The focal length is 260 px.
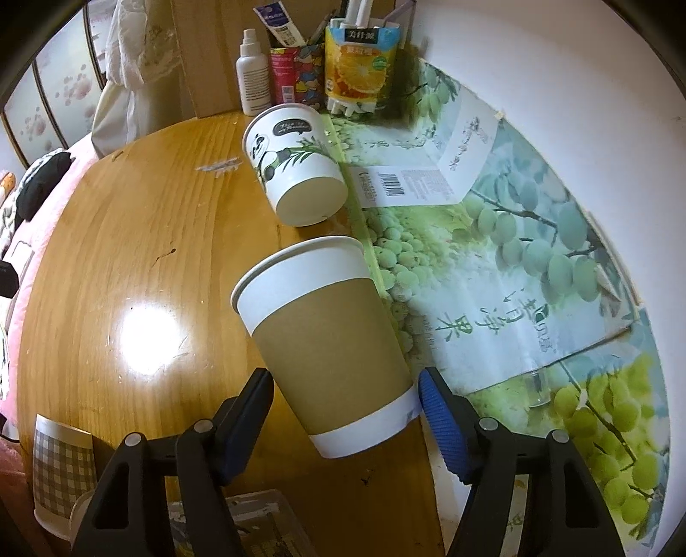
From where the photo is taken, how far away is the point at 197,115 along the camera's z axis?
28.3 centimetres

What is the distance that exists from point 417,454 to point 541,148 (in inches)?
7.93

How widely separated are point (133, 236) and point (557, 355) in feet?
1.18

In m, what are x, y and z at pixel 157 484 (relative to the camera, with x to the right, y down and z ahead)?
(-0.059, 0.056, 0.051)

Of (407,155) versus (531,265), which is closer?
(531,265)

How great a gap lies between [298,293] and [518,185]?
16.2 centimetres

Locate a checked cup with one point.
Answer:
[60, 467]

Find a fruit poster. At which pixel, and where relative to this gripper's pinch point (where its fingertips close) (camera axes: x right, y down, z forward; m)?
[515, 240], offset (0.120, -0.081, 0.031)

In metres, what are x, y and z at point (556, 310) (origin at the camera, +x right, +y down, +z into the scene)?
(0.133, 0.005, 0.130)

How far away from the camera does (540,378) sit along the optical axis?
5.73 inches

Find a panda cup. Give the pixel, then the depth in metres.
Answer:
(296,167), 0.149 metres

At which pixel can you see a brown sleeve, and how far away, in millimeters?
[326,343], 94 millimeters

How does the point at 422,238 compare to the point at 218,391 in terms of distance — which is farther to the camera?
the point at 422,238

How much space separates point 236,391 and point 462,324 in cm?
15.0

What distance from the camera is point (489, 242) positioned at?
18.8cm

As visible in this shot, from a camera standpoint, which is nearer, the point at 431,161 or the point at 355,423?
the point at 355,423

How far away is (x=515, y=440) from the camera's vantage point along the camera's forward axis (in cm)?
6.1

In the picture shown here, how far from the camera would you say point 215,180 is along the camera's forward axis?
0.22 meters

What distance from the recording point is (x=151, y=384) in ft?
0.45

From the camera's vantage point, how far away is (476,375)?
0.499 feet

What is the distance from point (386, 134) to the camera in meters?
0.26
